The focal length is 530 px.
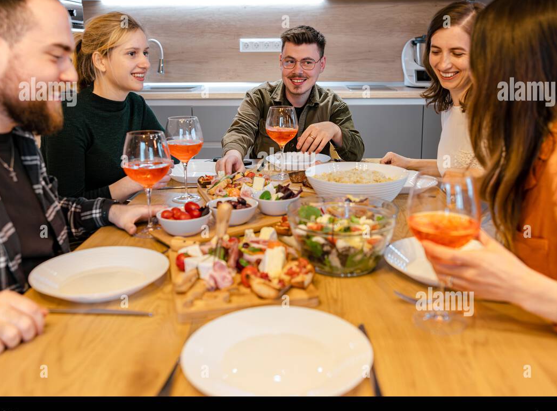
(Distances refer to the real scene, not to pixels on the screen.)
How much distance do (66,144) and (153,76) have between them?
8.21 ft

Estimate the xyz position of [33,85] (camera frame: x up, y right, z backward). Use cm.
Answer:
(26, -53, -116)

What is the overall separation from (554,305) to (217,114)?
317 cm

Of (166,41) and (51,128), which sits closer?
(51,128)

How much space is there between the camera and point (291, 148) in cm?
252

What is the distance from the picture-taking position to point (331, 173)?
1.60 metres

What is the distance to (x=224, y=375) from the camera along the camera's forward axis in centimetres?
75

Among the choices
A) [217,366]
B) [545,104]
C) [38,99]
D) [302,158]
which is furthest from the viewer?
[302,158]

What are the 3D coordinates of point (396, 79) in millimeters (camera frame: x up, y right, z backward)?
(1033, 973, -4340)

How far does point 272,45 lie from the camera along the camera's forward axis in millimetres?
4268

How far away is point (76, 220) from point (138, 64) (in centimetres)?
97

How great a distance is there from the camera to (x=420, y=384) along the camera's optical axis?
0.72m

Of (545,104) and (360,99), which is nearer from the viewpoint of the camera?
(545,104)

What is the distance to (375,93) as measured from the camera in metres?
3.70

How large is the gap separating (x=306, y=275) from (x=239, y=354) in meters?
0.23

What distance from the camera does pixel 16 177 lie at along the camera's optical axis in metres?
1.30

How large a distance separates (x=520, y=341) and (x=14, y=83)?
1085 millimetres

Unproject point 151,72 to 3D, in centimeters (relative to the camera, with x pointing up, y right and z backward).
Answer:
(109, -105, -436)

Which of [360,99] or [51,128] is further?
[360,99]

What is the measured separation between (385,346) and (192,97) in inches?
125

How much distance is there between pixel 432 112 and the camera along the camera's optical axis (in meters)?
3.76

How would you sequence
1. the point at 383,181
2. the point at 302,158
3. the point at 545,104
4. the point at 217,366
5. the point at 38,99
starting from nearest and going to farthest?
1. the point at 217,366
2. the point at 545,104
3. the point at 38,99
4. the point at 383,181
5. the point at 302,158

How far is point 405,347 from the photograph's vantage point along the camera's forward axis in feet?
2.66
